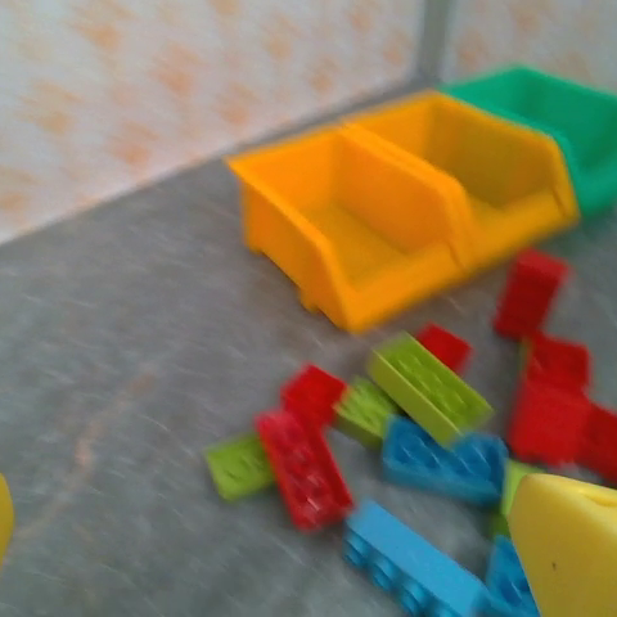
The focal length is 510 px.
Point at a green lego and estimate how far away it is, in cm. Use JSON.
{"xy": [420, 384], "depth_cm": 29.3}
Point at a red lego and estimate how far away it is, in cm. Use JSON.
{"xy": [312, 485], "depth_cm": 27.5}
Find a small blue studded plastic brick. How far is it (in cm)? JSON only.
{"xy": [427, 581], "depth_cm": 23.0}
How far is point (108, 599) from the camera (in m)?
0.26
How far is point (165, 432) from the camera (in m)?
0.33
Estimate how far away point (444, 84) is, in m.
0.74
